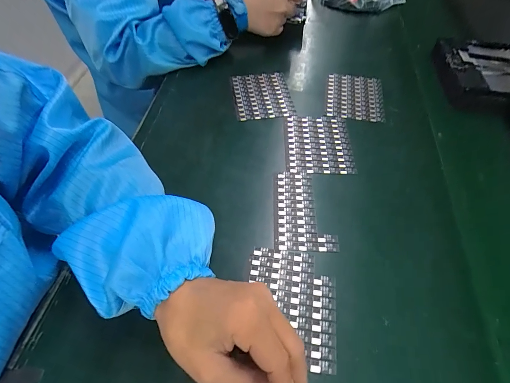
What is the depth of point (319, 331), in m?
0.259
